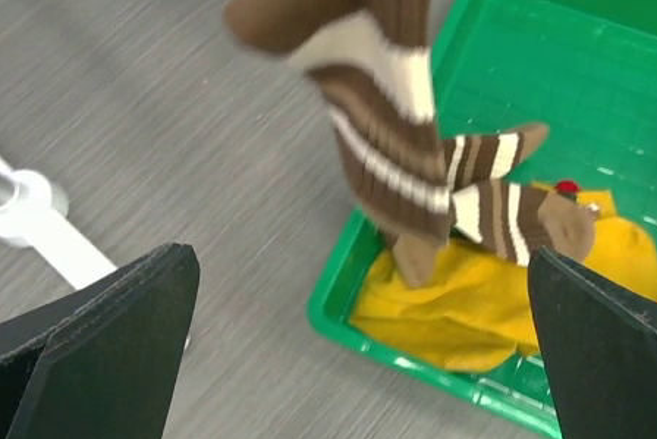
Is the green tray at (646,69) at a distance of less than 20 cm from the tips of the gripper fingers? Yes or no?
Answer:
no
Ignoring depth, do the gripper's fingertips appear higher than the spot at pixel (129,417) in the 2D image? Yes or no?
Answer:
yes
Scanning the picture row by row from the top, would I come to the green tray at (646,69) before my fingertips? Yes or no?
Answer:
yes
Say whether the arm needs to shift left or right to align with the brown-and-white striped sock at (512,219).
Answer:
right
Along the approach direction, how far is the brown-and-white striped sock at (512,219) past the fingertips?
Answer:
around 16.9 cm
